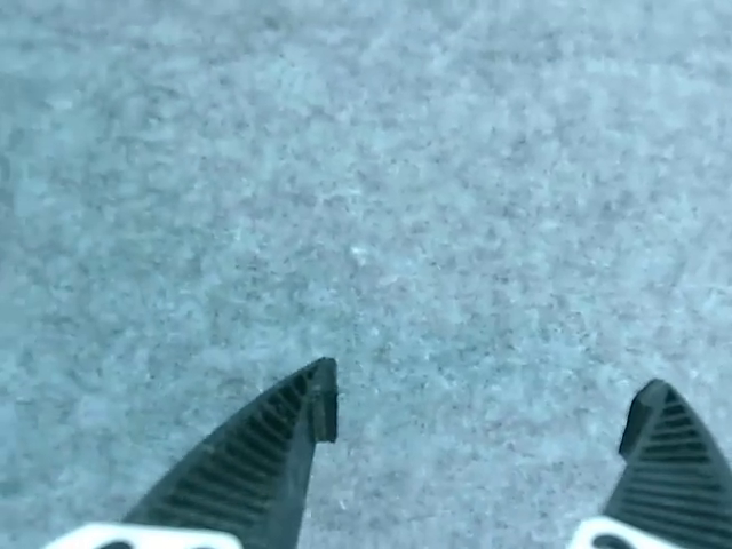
[request] Between the surface at x=199, y=533 and the surface at x=342, y=424, what's closest to the camera? Answer in JSON.
[reply] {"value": "surface at x=199, y=533"}
[request] 0.3 m — is the surface at x=305, y=129 closer than that to the camera? Answer in JSON.
[reply] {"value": true}
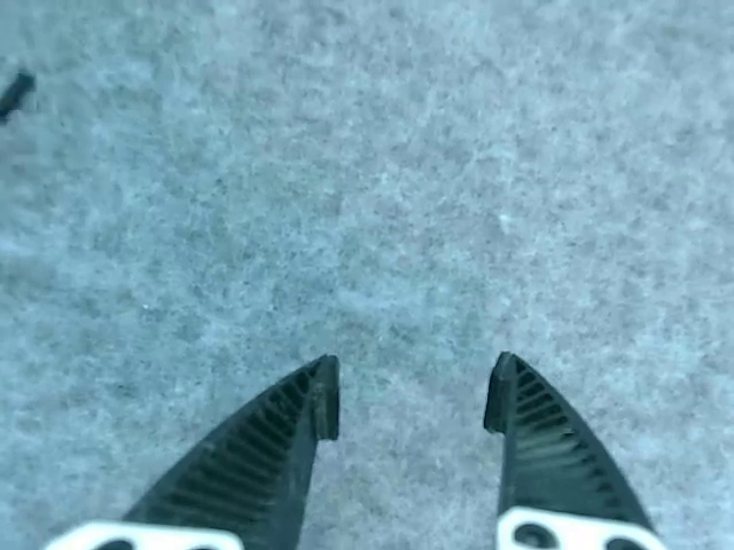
[request] 0.2 m — is the surface at x=203, y=78 closer than that to the camera? Answer in JSON.
[reply] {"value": true}
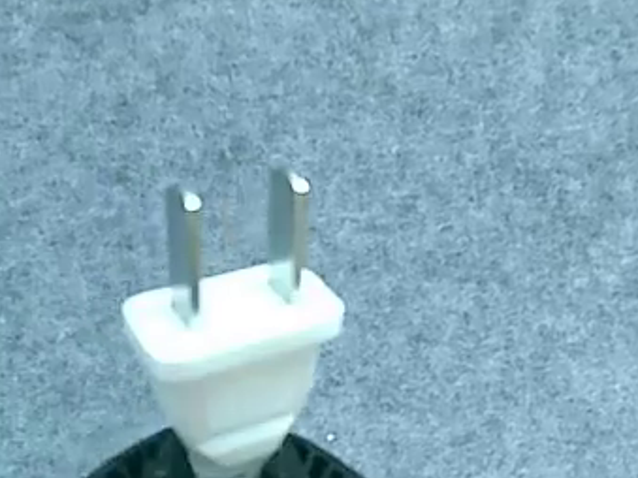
[request] 0.3 m — is the surface at x=424, y=81 closer than that to the camera? Answer in JSON.
[reply] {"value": true}
